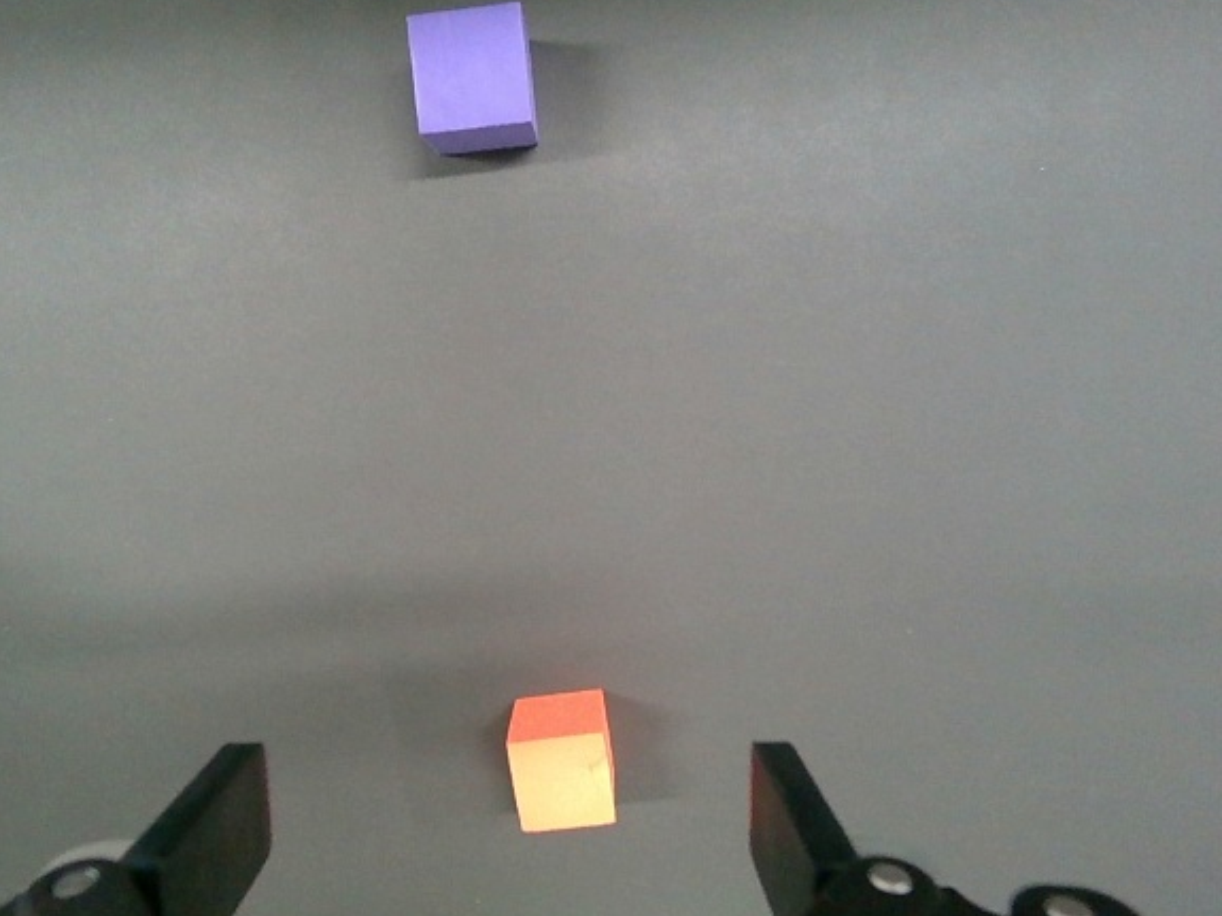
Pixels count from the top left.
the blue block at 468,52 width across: 6.1 centimetres
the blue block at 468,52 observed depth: 43.4 centimetres
